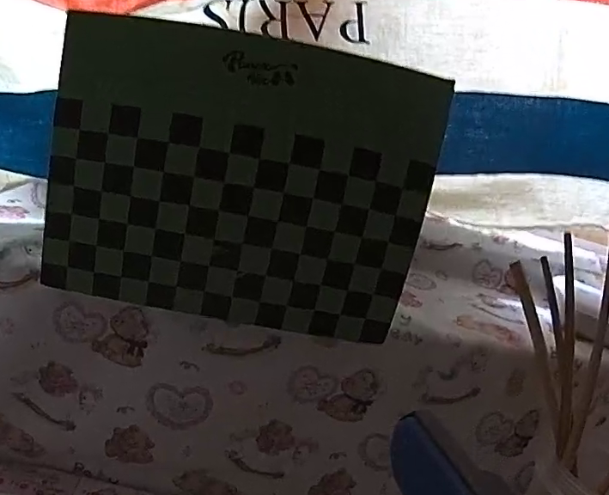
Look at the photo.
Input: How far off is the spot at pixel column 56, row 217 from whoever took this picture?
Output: 218 mm
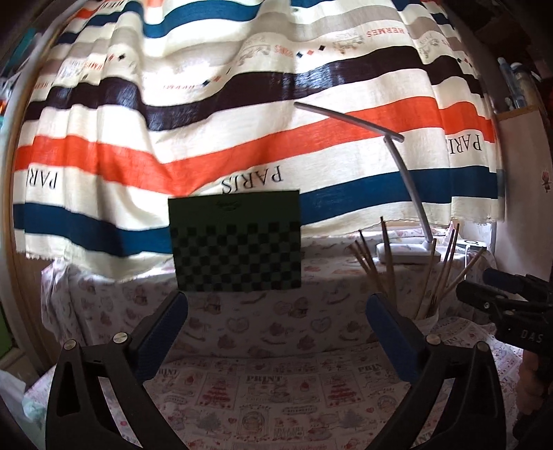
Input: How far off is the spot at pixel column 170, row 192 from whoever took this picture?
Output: 313 mm
